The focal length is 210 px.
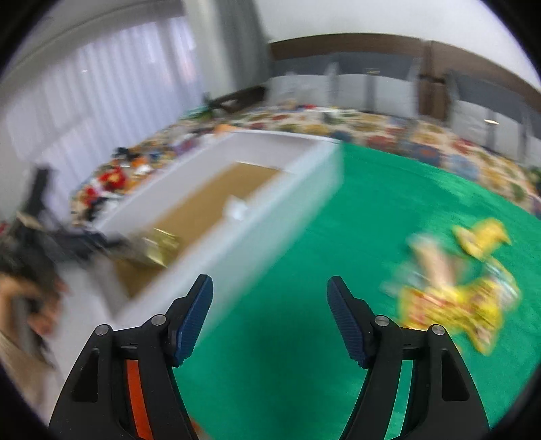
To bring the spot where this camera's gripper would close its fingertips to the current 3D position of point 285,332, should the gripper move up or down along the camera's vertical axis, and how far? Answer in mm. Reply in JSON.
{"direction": "down", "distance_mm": 102}

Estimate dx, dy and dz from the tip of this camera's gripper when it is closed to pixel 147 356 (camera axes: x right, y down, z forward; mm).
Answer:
(-43, 10, -76)

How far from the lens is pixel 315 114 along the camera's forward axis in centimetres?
104.2

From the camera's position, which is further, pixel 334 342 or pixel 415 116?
pixel 415 116

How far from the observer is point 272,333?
0.793 ft

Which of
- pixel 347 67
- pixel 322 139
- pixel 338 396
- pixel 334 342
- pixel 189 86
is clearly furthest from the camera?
pixel 189 86

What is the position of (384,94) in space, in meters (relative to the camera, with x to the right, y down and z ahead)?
(0.701, -0.776, 0.931)

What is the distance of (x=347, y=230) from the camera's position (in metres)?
0.34

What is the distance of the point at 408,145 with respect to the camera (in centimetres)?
70.0

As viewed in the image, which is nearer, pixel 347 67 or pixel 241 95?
pixel 347 67

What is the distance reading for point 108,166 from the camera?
0.97 meters

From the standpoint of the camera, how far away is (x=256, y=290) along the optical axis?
295 mm

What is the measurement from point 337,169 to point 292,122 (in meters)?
0.78

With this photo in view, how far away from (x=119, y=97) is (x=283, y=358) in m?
3.15

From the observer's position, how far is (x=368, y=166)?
0.48 metres

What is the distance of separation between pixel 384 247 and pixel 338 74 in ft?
4.38

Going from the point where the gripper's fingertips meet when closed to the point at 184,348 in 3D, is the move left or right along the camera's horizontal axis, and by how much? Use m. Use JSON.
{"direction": "left", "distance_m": 0.035}

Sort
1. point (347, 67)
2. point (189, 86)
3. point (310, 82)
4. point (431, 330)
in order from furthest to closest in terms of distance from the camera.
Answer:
point (189, 86) → point (310, 82) → point (347, 67) → point (431, 330)

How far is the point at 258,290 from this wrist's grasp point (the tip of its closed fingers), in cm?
17.6

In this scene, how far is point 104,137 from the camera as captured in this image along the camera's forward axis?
193.1 cm

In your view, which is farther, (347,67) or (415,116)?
(347,67)

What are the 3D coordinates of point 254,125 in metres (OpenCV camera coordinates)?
(-0.084, -0.592, 1.161)

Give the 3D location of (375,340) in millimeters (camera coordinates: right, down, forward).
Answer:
(42, 46, 65)

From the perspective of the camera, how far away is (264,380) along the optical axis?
0.20m

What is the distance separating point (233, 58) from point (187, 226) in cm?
177.5

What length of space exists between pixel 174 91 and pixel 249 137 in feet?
9.42

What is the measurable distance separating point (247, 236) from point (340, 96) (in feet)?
4.30
